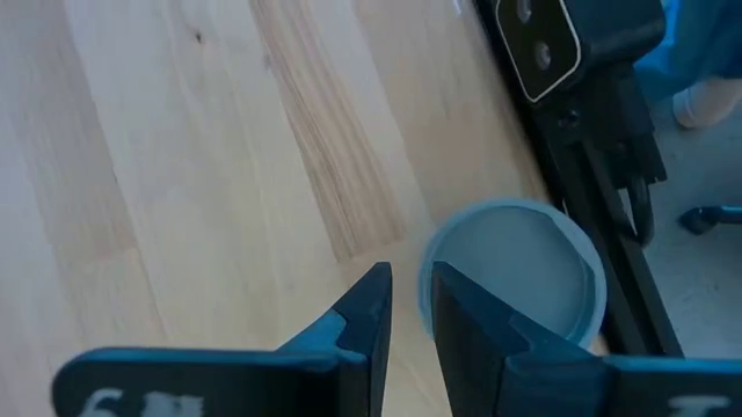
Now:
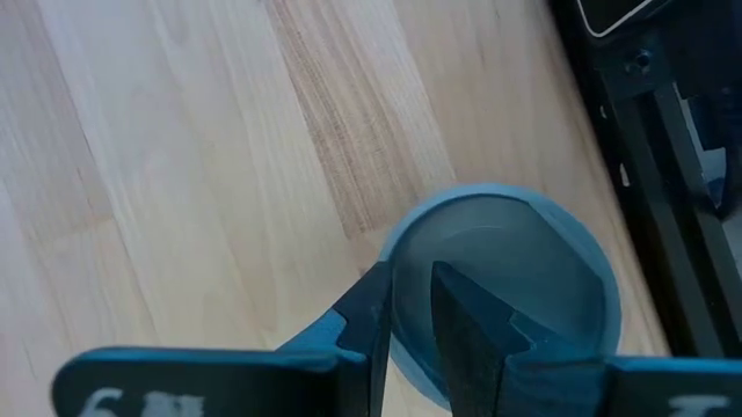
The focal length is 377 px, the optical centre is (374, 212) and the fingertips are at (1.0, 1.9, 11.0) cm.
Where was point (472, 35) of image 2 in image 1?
[439, 97]
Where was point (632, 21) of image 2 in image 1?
[555, 91]
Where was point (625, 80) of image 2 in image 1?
[560, 132]
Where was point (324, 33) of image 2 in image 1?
[319, 91]
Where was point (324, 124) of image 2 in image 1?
[318, 165]
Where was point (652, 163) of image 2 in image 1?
[584, 198]
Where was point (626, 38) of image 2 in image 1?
[555, 103]
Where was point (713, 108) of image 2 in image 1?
[614, 159]
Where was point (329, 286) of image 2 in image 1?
[321, 303]
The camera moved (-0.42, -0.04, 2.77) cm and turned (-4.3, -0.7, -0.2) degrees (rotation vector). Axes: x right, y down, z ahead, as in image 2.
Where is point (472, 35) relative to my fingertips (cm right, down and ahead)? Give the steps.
Same point in image 1: (439, 97)
Lens distortion: small
Without the rotation = (439, 97) rotated by (4.3, 0.7, 0.2) degrees = (446, 65)
Shift in y = 65 - 35 = 30 px
Pixels from centre = 65 - 212 = -147 px
Depth = (focal length * move down - pixels from centre * move ahead) / shift = (377 * (-0.04) - (-147) * 2.77) / 30 = (-15.08 - (-407.19)) / 30 = 392.11 / 30 = 13.1 cm
Right of the camera = (x - centre x) * depth / focal length = (472 - 374) * 13.1 / 377 = 3.4 cm
Down from the camera = (y - centre y) * depth / focal length = (35 - 212) * 13.1 / 377 = -6.2 cm
Offset = (right, down, depth) - fingertips = (3.4, -6.2, 13.1) - (1.0, 1.9, 11.0) = (2.4, -8.1, 2.1) cm
Between the fingers? no
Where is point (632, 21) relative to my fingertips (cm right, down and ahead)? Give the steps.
Same point in image 1: (555, 91)
Lens distortion: small
Without the rotation = (555, 91) rotated by (4.3, 0.7, 0.2) degrees = (566, 59)
Shift in x = 566 - 632 = -66 px
Pixels from centre = 566 - 374 = 192 px
Depth = (focal length * move right - pixels from centre * move ahead) / shift = (377 * (-0.42) - 192 * 2.77) / (-66) = (-158.34 - 531.84) / (-66) = -690.18 / (-66) = 10.5 cm
Right of the camera = (x - centre x) * depth / focal length = (632 - 374) * 10.5 / 377 = 7.2 cm
Down from the camera = (y - centre y) * depth / focal length = (21 - 212) * 10.5 / 377 = -5.3 cm
Offset = (right, down, depth) - fingertips = (7.2, -5.3, 10.5) - (1.0, 1.9, 11.0) = (6.2, -7.2, -0.5) cm
Between the fingers? no
